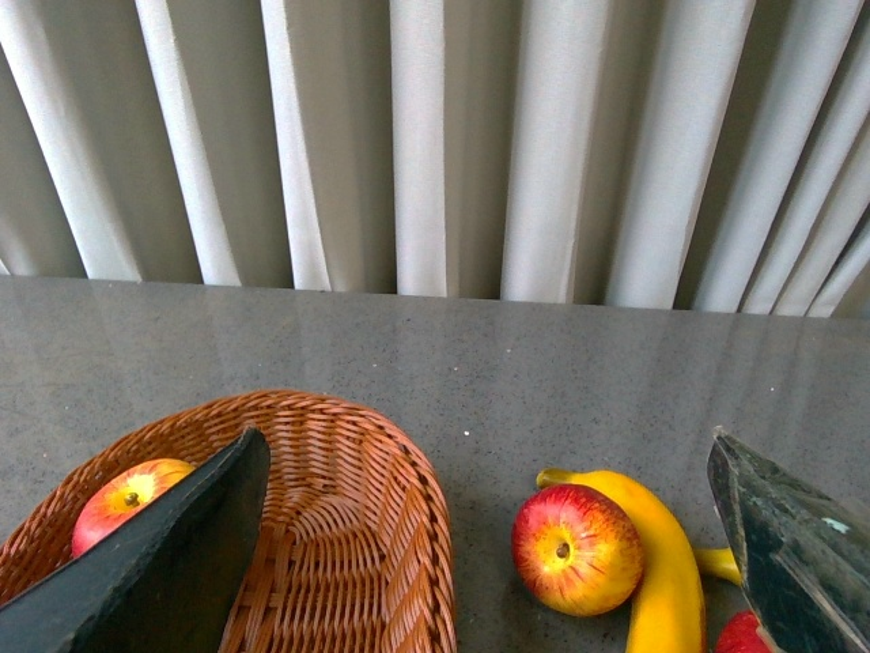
Gripper direction (vertical, image) to get away from the banana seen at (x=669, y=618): up.
To bring the red apple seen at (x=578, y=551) to the horizontal middle of the image, push it to the left.
Gripper direction (vertical, image) to get away from the basket seen at (x=348, y=572): up.
Left/right direction to push the basket seen at (x=348, y=572) to the banana: right.
